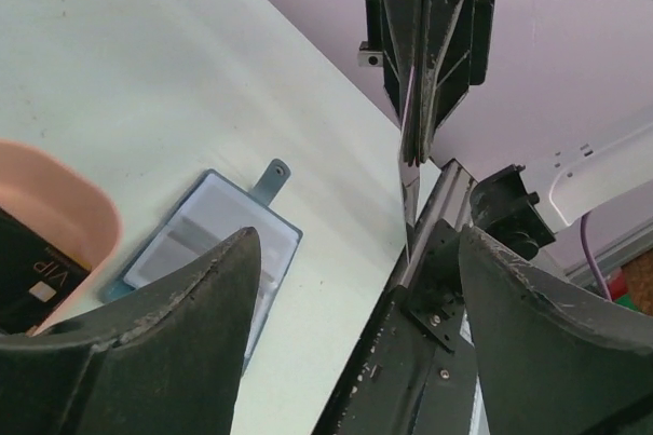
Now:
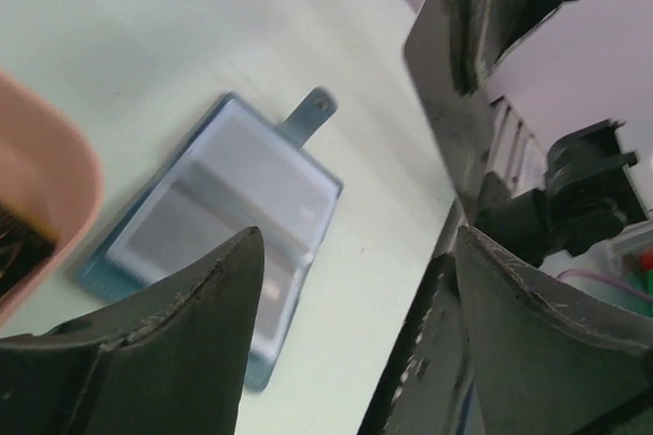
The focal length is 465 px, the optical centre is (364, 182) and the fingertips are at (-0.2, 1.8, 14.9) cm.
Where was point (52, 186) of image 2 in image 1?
[87, 235]
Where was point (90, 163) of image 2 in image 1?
[114, 214]
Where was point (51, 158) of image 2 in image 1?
[87, 215]
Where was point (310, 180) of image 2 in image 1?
[275, 229]
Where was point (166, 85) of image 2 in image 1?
[163, 167]
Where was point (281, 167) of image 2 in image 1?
[251, 220]
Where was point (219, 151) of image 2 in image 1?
[203, 210]
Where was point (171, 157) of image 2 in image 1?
[167, 215]
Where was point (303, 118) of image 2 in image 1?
[267, 184]
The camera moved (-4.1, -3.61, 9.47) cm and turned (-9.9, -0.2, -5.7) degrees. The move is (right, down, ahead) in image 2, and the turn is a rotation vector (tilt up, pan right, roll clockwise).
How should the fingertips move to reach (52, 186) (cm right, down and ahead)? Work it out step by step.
Same point in image 1: (87, 235)
Lens distortion: small
With the camera's turn undone = (87, 235) rotated by (9.9, 0.2, 5.7) degrees = (89, 127)
Disparity in y = 127 - 186 = -59 px
Pixels from centre = 127 - 182 = -55 px
Depth = (focal length * move down - pixels from centre * move ahead) / disparity = (465 * (-3.61) - (-55) * 9.47) / (-59) = (-1678.65 - (-520.85)) / (-59) = -1157.8 / (-59) = 19.6 cm
Right of the camera: about -13.3 cm
Down from the camera: about 0.2 cm
From the fingertips = (right, down, depth) - fingertips = (-13.3, 0.2, 19.6) - (-0.2, 1.8, 14.9) = (-13.1, -1.6, 4.7) cm
Between the fingers? no
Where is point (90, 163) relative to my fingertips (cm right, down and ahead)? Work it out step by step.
Same point in image 1: (114, 214)
Lens distortion: small
With the camera's turn undone = (114, 214) rotated by (9.9, 0.2, 5.7) degrees = (116, 108)
Disparity in y = 108 - 163 = -55 px
Pixels from centre = 108 - 182 = -74 px
Depth = (focal length * move down - pixels from centre * move ahead) / disparity = (465 * (-3.61) - (-74) * 9.47) / (-55) = (-1678.65 - (-700.78)) / (-55) = -977.87 / (-55) = 17.8 cm
Right of the camera = (x - centre x) * depth / focal length = (90 - 364) * 17.8 / 465 = -10.5 cm
Down from the camera = (y - centre y) * depth / focal length = (163 - 182) * 17.8 / 465 = -0.7 cm
From the fingertips = (right, down, depth) - fingertips = (-10.5, -0.7, 17.8) - (-0.2, 1.8, 14.9) = (-10.3, -2.5, 2.9) cm
Between the fingers? no
